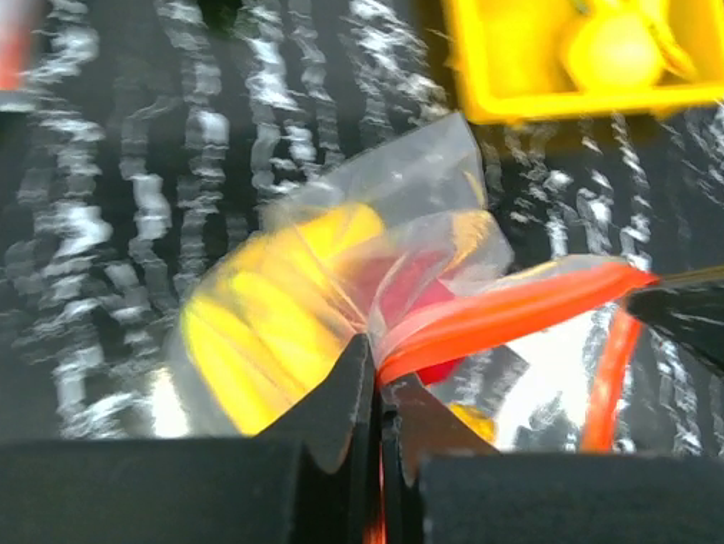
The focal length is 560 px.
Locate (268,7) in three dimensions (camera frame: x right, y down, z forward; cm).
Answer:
(-8.1, -22.8, 48.5)

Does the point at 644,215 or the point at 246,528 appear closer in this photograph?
the point at 246,528

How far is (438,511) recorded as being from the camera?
0.034m

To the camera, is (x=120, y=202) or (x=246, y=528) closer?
(x=246, y=528)

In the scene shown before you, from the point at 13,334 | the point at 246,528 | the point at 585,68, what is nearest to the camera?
the point at 246,528

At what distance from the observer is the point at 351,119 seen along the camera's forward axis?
0.483m

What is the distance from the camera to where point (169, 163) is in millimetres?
458

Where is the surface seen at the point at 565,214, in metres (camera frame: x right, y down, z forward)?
(0.186, -0.053, 0.500)

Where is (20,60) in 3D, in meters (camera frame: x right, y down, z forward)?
(-0.267, -0.166, 0.447)

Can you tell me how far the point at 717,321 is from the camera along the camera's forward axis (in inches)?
7.44

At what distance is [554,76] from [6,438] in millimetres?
545

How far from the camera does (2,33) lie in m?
0.443

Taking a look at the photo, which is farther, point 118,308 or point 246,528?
point 118,308

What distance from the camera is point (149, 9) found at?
1.546ft

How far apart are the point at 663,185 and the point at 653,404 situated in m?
0.206

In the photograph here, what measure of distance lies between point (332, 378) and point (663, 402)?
0.483 m

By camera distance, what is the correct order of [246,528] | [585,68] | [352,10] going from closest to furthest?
[246,528] → [585,68] → [352,10]

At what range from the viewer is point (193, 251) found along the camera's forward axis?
453 millimetres

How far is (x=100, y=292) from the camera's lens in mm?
440

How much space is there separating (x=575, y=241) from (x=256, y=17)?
0.342 m

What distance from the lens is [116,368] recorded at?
43.5 cm

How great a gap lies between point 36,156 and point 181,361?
196mm

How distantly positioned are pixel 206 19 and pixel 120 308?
251 mm
